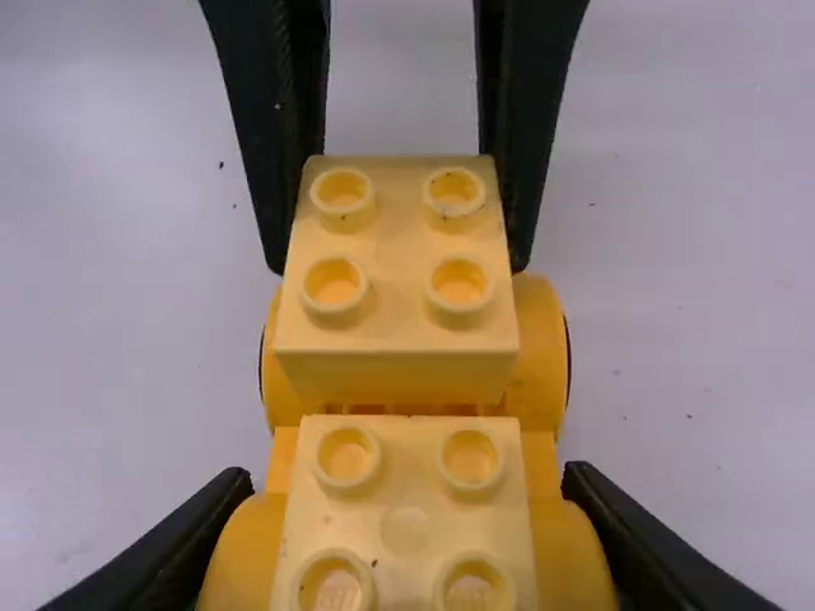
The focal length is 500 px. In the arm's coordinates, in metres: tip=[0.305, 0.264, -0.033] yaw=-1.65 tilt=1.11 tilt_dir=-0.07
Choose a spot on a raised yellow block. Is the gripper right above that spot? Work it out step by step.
Raised yellow block: at (397, 255)
Where the gripper would land: (412, 494)
Gap right in the picture ≈ 0.000 m
Gap up in the picture ≈ 0.018 m
Picture right, in the arm's axes = (cos(yaw), sin(yaw)) = (cos(-1.65), sin(-1.65)) = (-0.079, -0.997)
Picture up, in the arm's axes = (-sin(yaw), cos(yaw)) = (0.997, -0.079)
Move = gap right × picture right + gap up × picture up = 0.000 × (-0.079, -0.997) + 0.018 × (0.997, -0.079) = (0.018, -0.001) m
Goal = tip + move = (0.305, 0.264) + (0.018, -0.001) = (0.323, 0.263) m
Distance to move = √(0.018² + (-0.001)²) = 0.018 m
Lined up (within 0.02 m)? 0.018 < 0.02, so yes
